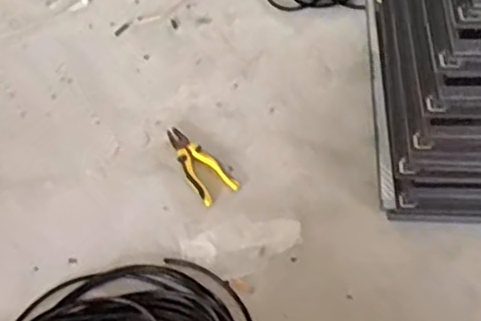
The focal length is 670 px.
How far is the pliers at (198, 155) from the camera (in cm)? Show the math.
Edges: (167, 134), (213, 199)
Physical size across the line of sight ≈ 15.3 cm
Size in the image = sqrt((213 - 167)^2 + (199 - 134)^2) = 80 px
Depth = focal length * physical size / size in the image = 670 * 15.3 / 80 = 128.1 cm
